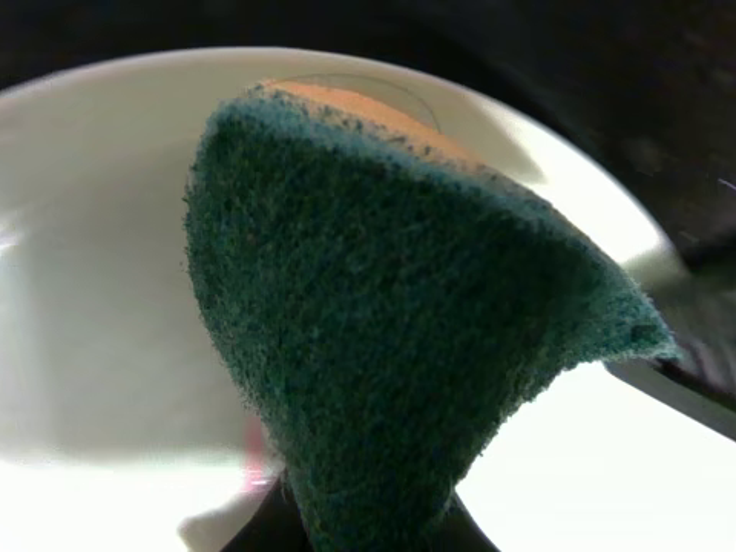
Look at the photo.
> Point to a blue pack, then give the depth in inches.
This photo doesn't show any blue pack.
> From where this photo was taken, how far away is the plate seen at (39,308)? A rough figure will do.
Approximately 4 inches.
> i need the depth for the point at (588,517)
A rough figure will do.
About 5 inches.
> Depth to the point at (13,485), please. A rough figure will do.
I'd say 4 inches.
